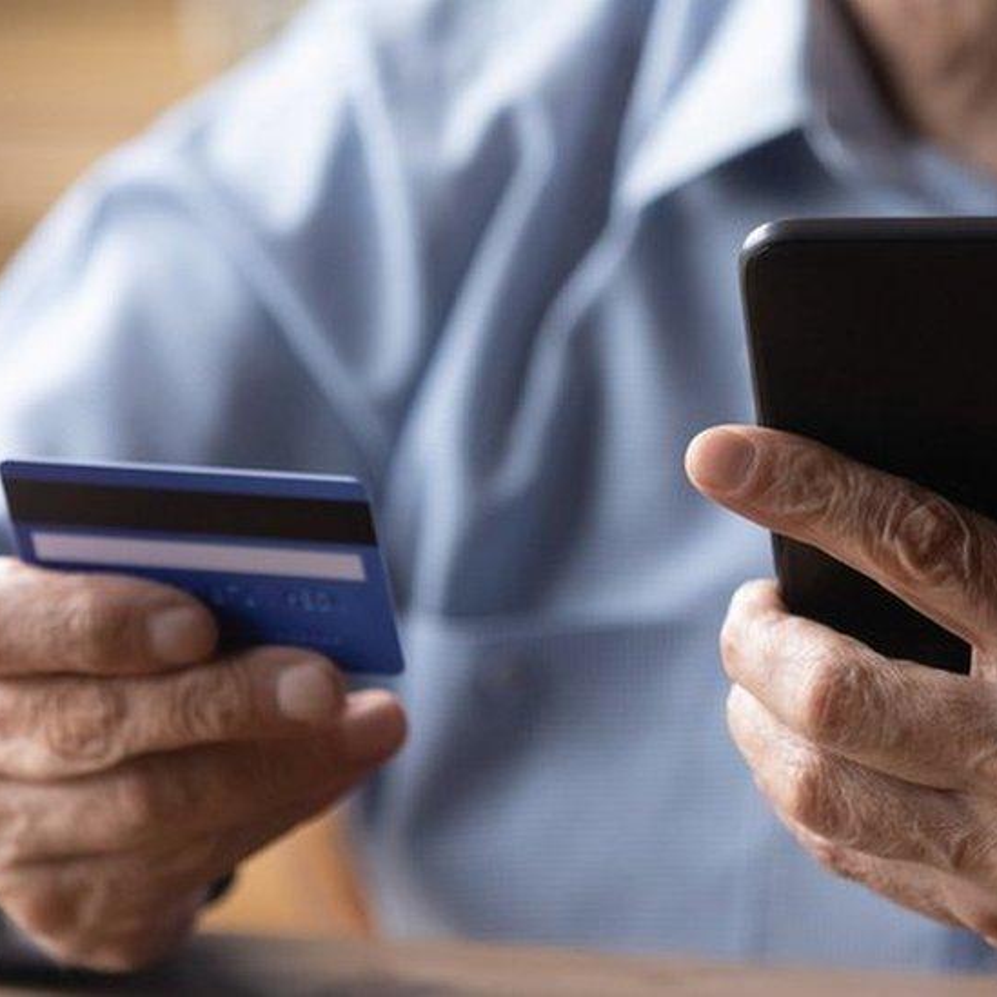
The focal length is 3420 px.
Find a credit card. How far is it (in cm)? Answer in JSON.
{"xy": [222, 547], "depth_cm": 75.7}
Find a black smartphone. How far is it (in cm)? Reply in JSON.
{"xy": [939, 389], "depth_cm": 69.8}
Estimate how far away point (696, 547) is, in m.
0.949
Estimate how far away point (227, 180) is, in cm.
98.0
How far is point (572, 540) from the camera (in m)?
0.958
